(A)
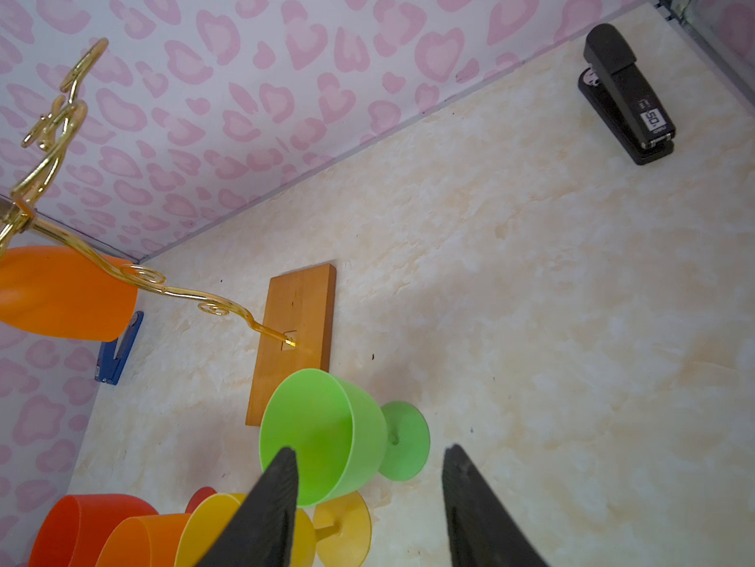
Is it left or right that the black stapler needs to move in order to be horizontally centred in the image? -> left
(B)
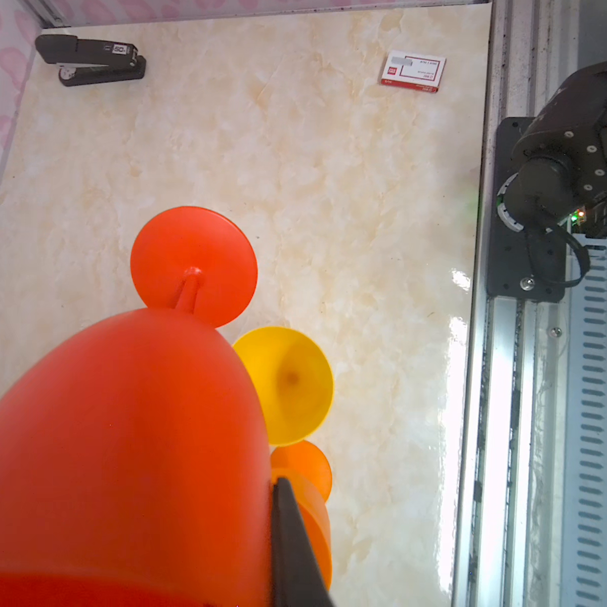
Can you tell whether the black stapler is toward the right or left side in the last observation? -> left
